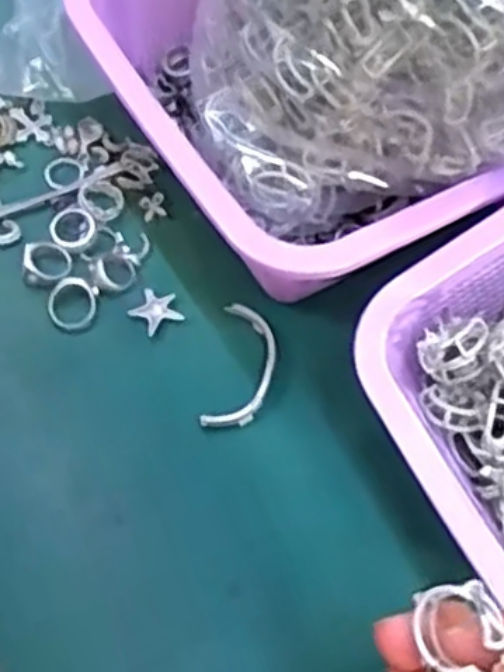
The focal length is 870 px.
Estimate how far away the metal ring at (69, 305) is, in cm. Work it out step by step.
Edges: (72, 276), (72, 334)
Real span ≈ 2.8 cm
Apparent span = 334 − 276 = 58 px
Depth = focal length × real span / apparent span = 870 × 2.8 / 58 = 42.0 cm
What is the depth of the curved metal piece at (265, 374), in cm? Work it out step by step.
Edges: (251, 308), (223, 431)
Real span ≈ 5.9 cm
Apparent span = √((251 − 223)² + (431 − 308)²) = 126 px
Depth = focal length × real span / apparent span = 870 × 5.9 / 126 = 40.7 cm
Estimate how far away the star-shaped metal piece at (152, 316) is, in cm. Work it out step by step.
Edges: (129, 318), (173, 294)
Real span ≈ 2.5 cm
Apparent span = √((173 − 129)² + (318 − 294)²) = 50 px
Depth = focal length × real span / apparent span = 870 × 2.5 / 50 = 43.5 cm
